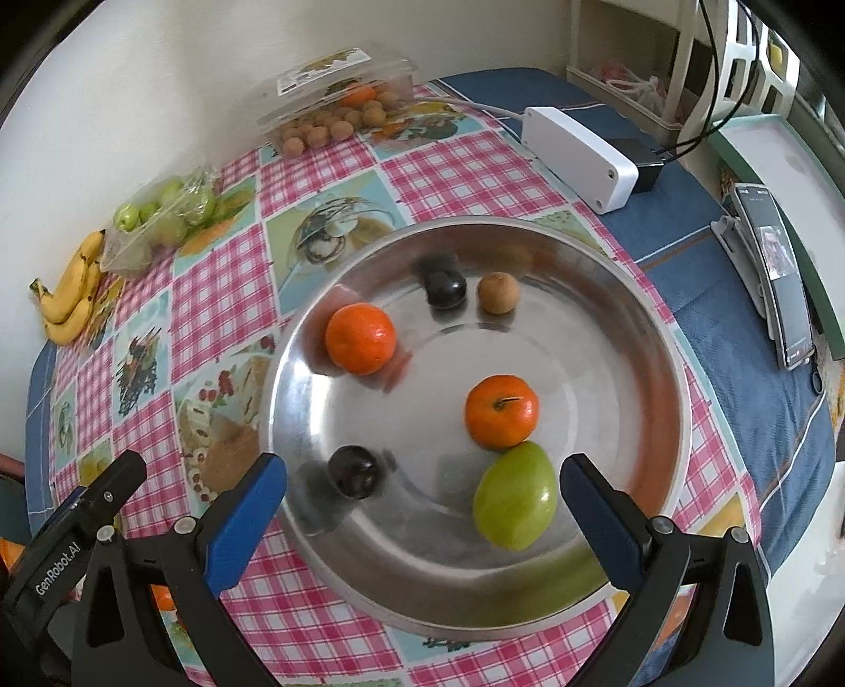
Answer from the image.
closer to viewer the green mango at (515, 504) vs the small brown fruit at (497, 289)	The green mango.
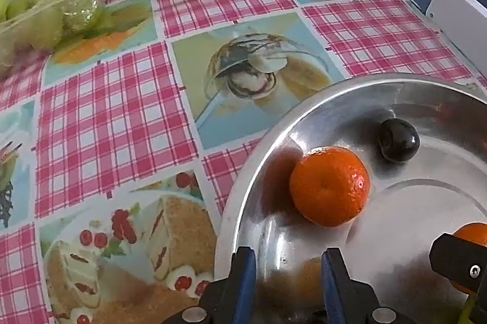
closer to viewer the bowl at (478, 165) vs the tangerine at (329, 184)	The tangerine.
